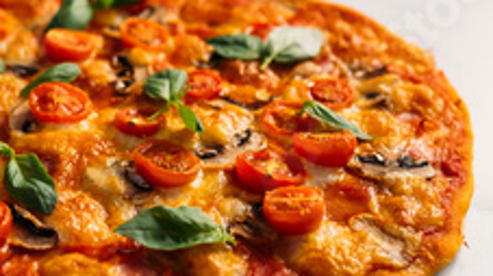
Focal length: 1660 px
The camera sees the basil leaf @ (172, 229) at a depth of 71.5 centimetres.
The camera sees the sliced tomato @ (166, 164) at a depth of 76.2 centimetres.
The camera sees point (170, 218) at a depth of 71.5 centimetres.
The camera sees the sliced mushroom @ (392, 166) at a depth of 76.9 centimetres.
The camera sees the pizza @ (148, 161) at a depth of 75.6 centimetres.
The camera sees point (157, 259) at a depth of 72.1 centimetres.
